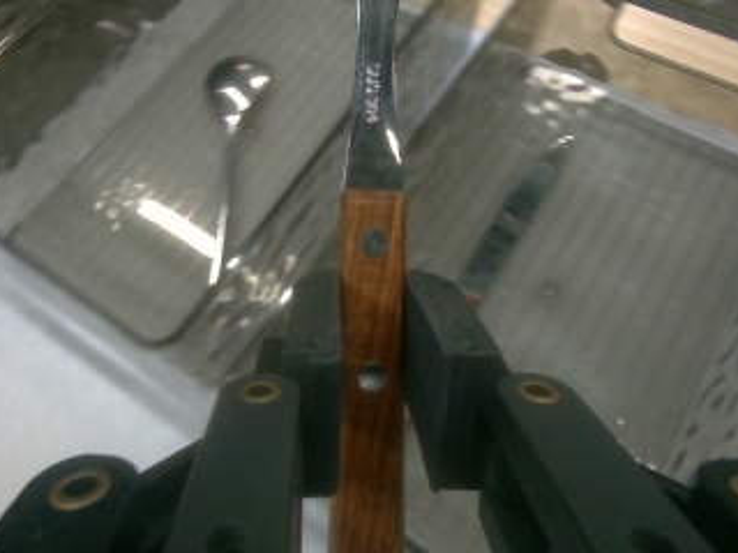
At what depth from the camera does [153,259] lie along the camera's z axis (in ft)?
0.82

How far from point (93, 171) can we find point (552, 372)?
260mm

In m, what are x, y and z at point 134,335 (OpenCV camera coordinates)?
(-0.113, 0.029, 0.234)

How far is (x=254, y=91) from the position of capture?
0.29m

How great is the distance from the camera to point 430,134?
0.925 feet

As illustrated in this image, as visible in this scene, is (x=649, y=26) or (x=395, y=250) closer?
(x=395, y=250)

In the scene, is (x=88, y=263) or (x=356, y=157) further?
(x=88, y=263)

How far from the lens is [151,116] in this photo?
0.28 meters

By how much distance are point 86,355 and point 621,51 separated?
0.32m

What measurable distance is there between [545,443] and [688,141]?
0.946 ft

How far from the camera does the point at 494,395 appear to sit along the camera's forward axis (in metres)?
0.07

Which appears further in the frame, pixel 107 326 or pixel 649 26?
pixel 649 26

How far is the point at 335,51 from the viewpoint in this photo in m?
0.31

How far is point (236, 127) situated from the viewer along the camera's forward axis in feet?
0.93

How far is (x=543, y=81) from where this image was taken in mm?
299

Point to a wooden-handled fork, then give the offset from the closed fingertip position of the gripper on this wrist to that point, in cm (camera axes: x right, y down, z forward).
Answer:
(370,173), offset (0.1, -2.4, -2.5)

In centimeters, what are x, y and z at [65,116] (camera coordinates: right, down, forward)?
(-18.1, -9.6, 28.3)

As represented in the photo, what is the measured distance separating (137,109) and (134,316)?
13.1cm
